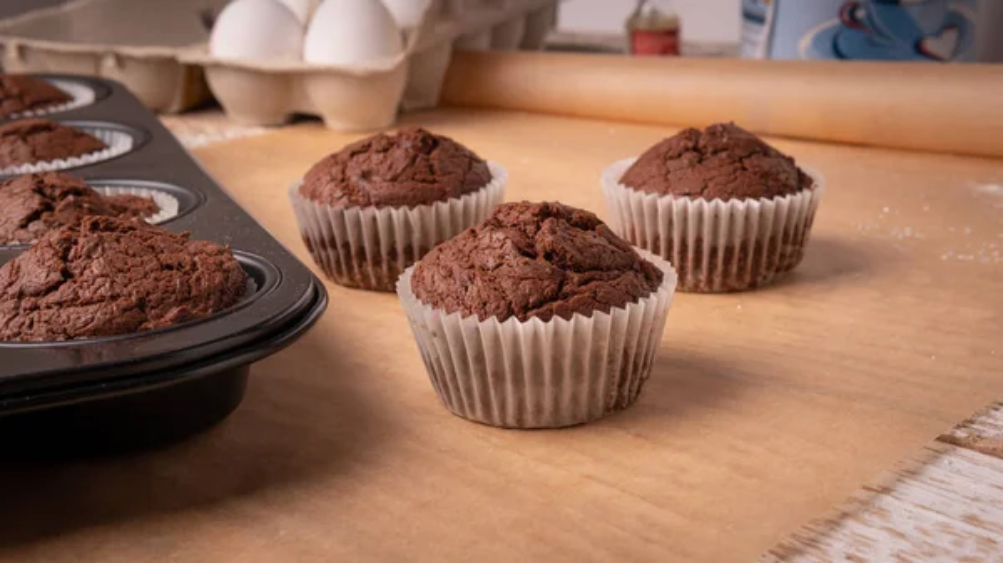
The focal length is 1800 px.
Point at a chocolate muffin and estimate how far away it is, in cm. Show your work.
Location: (539, 316)
Endpoints: (412, 319), (666, 316)
Size in the image = √((666 - 412)² + (319 - 316)²) = 254 px
True size ≈ 6.6 cm
Depth = focal length × true size / size in the image = 1800 × 6.6 / 254 = 46.8 cm
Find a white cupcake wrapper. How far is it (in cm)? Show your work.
Location: (540, 358)
Endpoints: (427, 365), (657, 348)
Size in the image = √((657 - 427)² + (365 - 348)²) = 231 px
True size ≈ 5.9 cm
Depth = focal length × true size / size in the image = 1800 × 5.9 / 231 = 46.0 cm
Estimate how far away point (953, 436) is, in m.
0.451
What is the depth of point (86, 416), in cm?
43.4
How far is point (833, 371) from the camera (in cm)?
49.7
